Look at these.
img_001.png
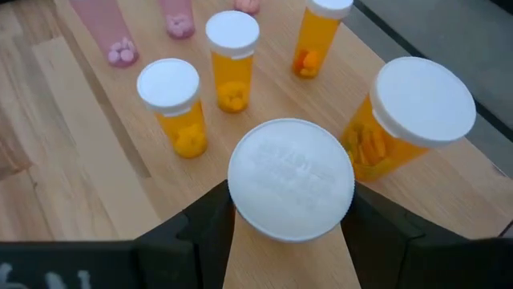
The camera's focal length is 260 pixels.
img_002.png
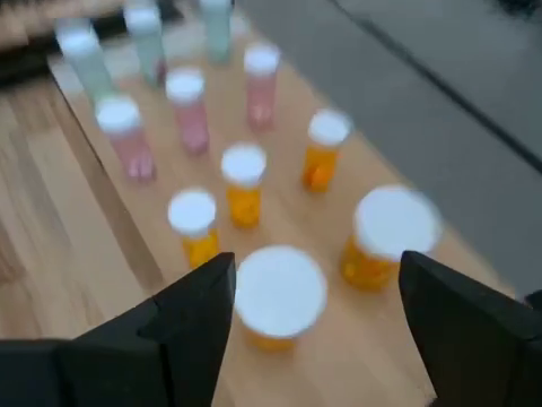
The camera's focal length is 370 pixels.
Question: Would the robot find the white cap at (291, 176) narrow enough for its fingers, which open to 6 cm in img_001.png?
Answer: yes

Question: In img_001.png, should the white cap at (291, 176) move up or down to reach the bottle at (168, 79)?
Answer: up

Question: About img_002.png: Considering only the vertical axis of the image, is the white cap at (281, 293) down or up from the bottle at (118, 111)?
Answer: down

